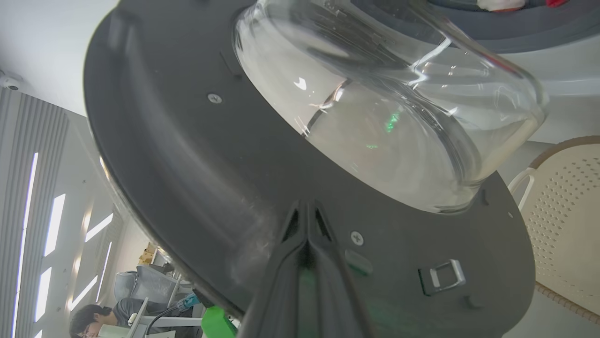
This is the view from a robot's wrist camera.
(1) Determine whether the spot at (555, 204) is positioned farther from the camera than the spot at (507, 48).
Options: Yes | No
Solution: Yes
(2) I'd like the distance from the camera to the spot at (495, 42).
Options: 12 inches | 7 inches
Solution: 12 inches
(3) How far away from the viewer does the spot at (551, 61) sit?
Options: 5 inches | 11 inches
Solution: 11 inches
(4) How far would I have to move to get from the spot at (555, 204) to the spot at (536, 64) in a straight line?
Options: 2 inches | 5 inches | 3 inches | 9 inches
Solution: 9 inches
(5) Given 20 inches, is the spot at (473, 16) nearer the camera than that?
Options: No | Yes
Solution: Yes
